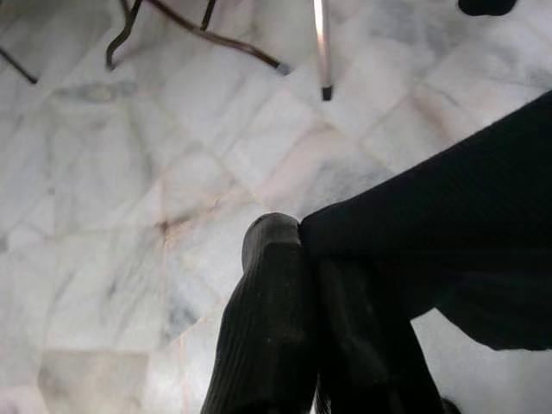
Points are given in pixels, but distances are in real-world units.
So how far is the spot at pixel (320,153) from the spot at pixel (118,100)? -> roughly 67.8cm
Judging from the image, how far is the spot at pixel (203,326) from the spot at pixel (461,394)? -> roughly 52.9cm
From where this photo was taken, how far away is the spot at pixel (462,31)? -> roughly 81.4cm
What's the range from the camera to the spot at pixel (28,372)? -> roughly 91.9cm
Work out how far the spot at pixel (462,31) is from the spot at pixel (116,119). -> roughly 96.8cm
